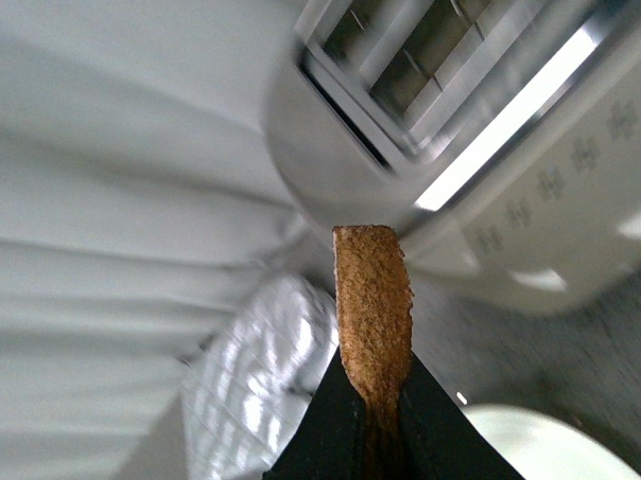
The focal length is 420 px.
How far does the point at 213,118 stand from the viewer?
1.182ft

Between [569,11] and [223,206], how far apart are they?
1.141 ft

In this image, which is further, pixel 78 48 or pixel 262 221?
pixel 262 221

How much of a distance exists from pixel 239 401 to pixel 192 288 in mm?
129

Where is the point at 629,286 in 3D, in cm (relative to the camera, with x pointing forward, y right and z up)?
(23.6, 17.5, -2.6)

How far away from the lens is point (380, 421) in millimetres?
74

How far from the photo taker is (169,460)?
1.885 ft

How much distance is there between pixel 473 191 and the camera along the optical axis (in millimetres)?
126

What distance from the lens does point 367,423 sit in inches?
2.90

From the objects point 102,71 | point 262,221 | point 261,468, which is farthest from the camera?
point 262,221

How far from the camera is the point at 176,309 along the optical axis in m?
0.49

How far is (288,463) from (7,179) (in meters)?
0.35

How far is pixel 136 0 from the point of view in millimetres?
267

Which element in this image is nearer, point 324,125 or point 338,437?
point 338,437

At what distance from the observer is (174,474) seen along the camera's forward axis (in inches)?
21.92

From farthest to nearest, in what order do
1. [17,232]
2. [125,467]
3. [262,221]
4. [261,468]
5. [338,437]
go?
1. [125,467]
2. [262,221]
3. [261,468]
4. [17,232]
5. [338,437]

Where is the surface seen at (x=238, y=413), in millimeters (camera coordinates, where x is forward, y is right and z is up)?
(423, -83, -175)

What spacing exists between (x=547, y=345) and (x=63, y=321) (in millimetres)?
454

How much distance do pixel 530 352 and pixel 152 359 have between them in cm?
44.1

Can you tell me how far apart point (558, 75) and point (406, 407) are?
0.09m

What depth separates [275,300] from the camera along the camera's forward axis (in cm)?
40.3

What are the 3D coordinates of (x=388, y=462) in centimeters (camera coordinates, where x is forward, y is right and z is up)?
(7.3, 1.2, -3.9)

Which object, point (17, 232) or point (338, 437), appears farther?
point (17, 232)
